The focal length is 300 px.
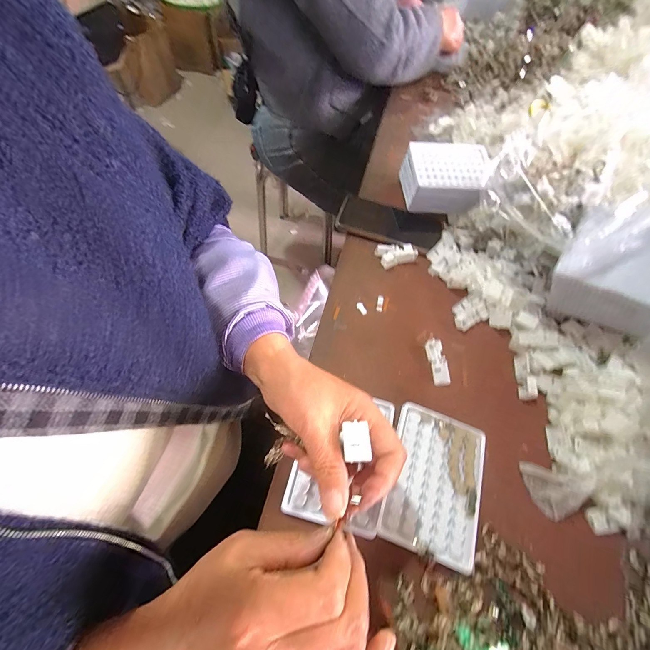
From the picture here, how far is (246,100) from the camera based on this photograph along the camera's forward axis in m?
0.83

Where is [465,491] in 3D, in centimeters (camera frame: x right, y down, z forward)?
(14.4, 17.0, 30.6)

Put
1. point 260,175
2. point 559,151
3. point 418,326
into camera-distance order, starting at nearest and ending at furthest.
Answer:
1. point 418,326
2. point 559,151
3. point 260,175

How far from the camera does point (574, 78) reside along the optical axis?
0.69m

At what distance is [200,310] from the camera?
0.24 m

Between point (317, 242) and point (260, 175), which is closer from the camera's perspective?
point (260, 175)

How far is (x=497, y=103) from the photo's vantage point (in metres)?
0.69

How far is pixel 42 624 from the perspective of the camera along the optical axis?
0.18 m

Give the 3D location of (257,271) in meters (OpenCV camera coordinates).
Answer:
(-0.070, -0.056, 0.311)

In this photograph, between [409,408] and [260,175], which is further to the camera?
[260,175]

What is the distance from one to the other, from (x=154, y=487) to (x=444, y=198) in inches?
21.57

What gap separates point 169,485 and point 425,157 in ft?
1.90

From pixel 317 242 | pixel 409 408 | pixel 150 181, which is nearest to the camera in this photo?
pixel 150 181

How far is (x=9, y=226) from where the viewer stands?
0.16 metres

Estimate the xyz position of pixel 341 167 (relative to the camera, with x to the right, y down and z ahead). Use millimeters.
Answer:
(44, -414, 785)

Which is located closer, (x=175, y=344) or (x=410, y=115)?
(x=175, y=344)

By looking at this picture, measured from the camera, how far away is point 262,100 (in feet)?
2.56

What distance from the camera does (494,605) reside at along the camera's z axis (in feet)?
0.88

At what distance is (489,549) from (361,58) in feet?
2.72

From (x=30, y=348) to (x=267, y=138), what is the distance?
0.82 m

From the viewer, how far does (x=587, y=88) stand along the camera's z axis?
66.5 cm

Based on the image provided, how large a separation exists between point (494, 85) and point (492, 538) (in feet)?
2.93

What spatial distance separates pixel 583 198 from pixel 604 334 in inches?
7.17
